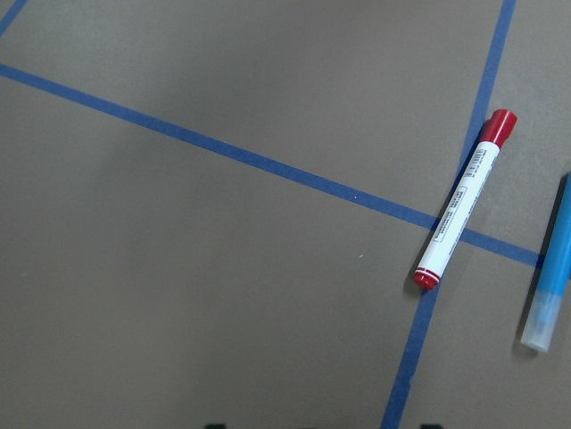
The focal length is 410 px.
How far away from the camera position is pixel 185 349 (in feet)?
0.87

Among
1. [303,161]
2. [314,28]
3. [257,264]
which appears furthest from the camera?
[314,28]

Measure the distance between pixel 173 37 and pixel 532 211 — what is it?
1.015 ft

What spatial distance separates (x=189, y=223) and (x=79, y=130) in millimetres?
120

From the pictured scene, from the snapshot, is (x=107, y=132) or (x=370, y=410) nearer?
(x=370, y=410)

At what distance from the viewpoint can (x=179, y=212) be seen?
0.969 ft

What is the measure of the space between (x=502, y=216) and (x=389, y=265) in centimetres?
8.8

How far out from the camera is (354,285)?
0.27m

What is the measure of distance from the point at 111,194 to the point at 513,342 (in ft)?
0.95

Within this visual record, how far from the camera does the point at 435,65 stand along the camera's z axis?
1.072ft

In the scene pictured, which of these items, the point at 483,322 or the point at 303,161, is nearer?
the point at 483,322

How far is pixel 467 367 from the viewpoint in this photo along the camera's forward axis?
10.05 inches

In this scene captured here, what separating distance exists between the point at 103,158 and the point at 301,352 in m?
0.20

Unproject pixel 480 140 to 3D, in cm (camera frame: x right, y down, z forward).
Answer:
(14.0, -5.2, 29.7)

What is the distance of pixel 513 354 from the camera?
0.26 metres

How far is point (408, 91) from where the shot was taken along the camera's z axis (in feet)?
1.05

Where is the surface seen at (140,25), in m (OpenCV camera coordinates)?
(-0.124, -0.160, 0.351)

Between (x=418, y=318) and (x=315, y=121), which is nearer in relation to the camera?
(x=418, y=318)

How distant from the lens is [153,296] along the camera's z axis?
0.908ft

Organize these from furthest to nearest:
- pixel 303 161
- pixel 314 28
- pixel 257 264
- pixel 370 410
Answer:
pixel 314 28
pixel 303 161
pixel 257 264
pixel 370 410

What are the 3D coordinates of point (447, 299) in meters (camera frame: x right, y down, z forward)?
(0.106, 0.057, 0.269)

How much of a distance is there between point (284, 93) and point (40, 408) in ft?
0.90

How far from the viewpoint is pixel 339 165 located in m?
0.30
